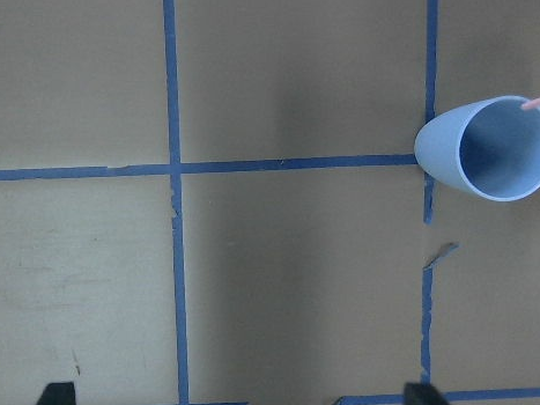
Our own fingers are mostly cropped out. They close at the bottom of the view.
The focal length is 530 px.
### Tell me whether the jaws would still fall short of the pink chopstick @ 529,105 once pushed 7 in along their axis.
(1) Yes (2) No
1

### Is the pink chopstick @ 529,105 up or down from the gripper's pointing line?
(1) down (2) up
2

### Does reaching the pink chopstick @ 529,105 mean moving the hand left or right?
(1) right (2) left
1

